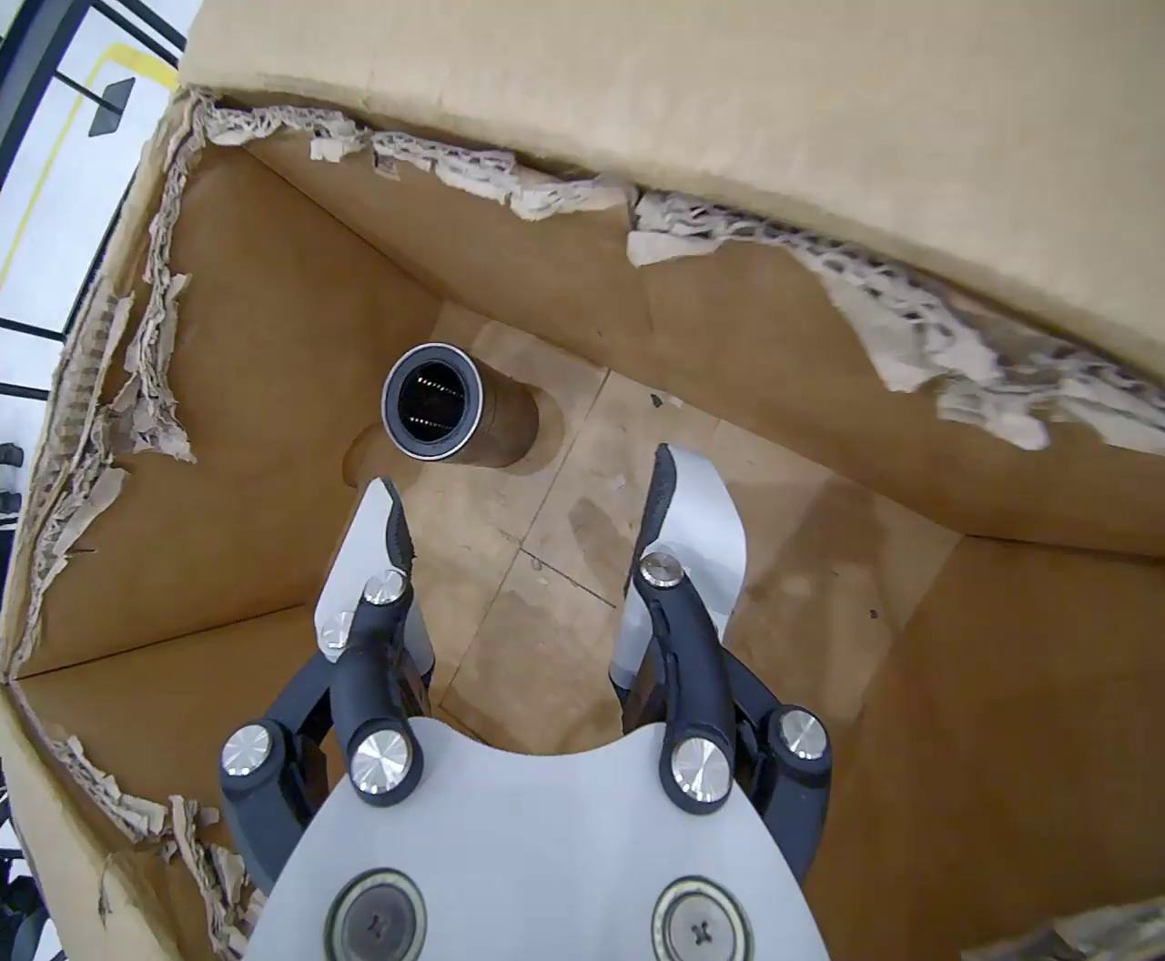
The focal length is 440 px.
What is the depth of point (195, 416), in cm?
17.2
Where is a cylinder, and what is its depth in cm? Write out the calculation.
Pixel: (430, 391)
Endpoints: (455, 461), (465, 352)
Span in pixels = √((465 - 455)² + (461 - 352)²) = 109 px
Physical span ≈ 4.5 cm
Depth = focal length × physical span / span in pixels = 440 × 4.5 / 109 = 18.2 cm
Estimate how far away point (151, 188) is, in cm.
12.8
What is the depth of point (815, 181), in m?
0.07
